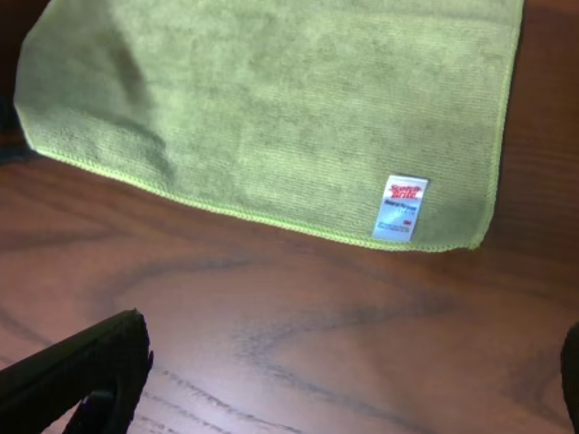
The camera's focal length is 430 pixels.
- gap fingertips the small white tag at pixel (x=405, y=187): 14.7 cm
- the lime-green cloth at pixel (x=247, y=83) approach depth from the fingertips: 19.5 cm
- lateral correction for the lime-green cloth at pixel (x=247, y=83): Left
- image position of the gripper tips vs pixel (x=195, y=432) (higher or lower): Higher
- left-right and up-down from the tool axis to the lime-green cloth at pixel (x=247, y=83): Left 6.7 cm, up 2.4 cm
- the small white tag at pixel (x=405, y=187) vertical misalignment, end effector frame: Down 2.3 cm
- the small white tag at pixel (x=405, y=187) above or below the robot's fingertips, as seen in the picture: Above
